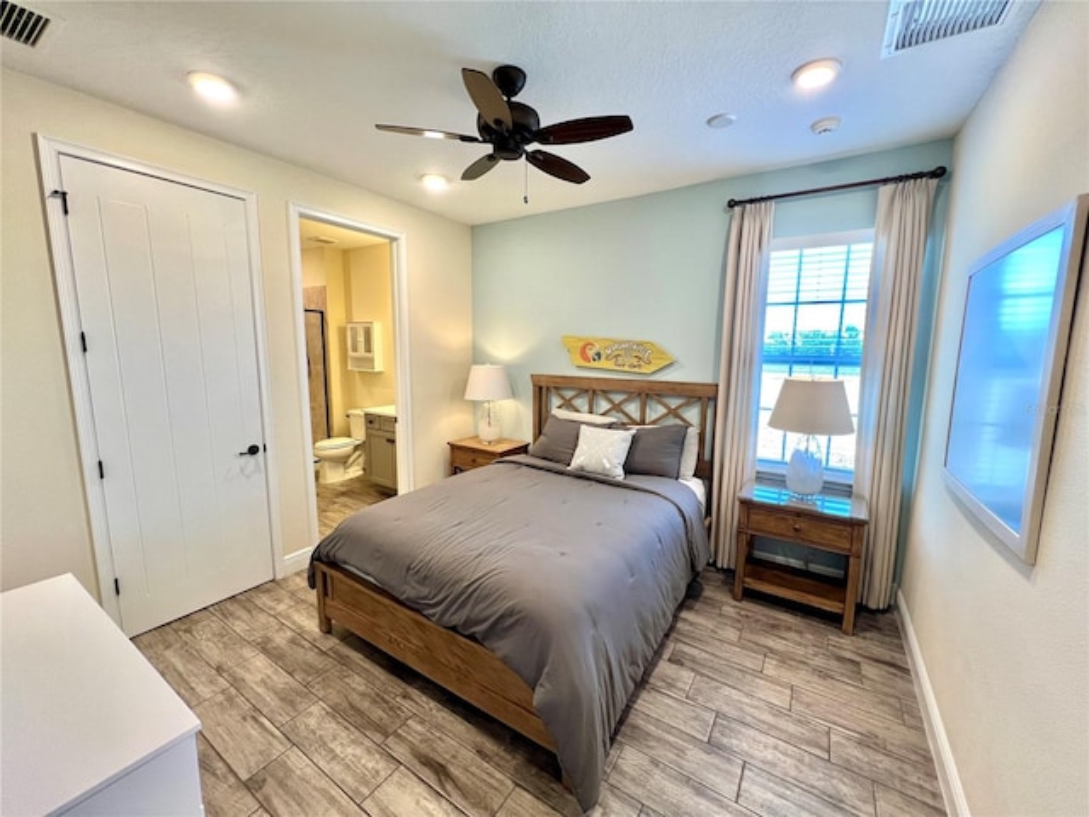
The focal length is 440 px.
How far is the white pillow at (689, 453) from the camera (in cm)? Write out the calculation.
Opposite edges: (694, 426), (685, 480)
Real span ≈ 39.6 cm
Span in the image = sqrt((694 - 685)^2 + (480 - 426)^2) = 55 px
Distance from the camera = focal length * real span / span in the image = 440 * 39.6 / 55 = 316.8 cm
